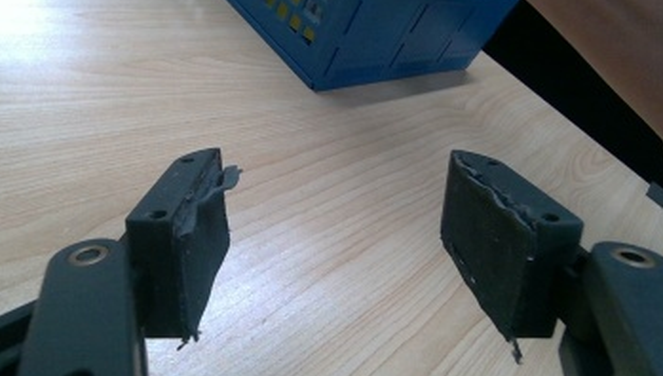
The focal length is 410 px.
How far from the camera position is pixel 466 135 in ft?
1.237

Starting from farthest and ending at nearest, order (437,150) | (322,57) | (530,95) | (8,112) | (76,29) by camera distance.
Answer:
(530,95), (437,150), (322,57), (76,29), (8,112)

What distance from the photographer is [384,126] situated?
1.077 feet

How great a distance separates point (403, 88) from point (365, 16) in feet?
0.368

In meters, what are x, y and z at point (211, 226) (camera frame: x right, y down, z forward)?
(-0.026, 0.009, 0.090)

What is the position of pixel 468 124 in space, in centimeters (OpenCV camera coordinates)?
(12.8, -6.0, 39.4)

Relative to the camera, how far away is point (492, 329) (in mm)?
233

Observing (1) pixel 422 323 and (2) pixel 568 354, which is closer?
(2) pixel 568 354

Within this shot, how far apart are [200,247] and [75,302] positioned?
0.089 feet

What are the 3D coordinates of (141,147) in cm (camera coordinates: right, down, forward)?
(-10.1, -2.2, 21.4)

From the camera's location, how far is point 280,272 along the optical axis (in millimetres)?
199

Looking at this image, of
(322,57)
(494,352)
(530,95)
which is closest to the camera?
(494,352)

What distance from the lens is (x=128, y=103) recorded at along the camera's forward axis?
23.0 cm

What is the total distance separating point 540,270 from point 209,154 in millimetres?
74

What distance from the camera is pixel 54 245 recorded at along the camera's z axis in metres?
0.162

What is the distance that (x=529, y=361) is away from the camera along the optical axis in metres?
0.228

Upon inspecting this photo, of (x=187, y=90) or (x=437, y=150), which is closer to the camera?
(x=187, y=90)

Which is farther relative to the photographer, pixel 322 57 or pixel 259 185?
pixel 322 57

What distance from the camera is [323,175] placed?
25.9 cm

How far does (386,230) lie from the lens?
250 mm

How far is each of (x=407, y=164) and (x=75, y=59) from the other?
0.227m

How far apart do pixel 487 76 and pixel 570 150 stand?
0.126 metres

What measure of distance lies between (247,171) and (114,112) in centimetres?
8.0
